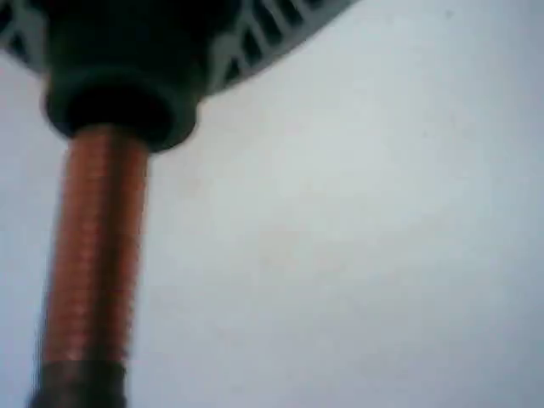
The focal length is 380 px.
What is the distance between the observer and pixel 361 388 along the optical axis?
0.633ft

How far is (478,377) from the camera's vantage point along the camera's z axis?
7.62 inches

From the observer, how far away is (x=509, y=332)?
204 millimetres

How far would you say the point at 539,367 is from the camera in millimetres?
194

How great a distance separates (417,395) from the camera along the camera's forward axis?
19.0 cm

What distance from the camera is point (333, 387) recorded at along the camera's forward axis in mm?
193

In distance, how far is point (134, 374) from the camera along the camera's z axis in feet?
0.65

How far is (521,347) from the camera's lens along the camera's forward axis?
20.0 cm
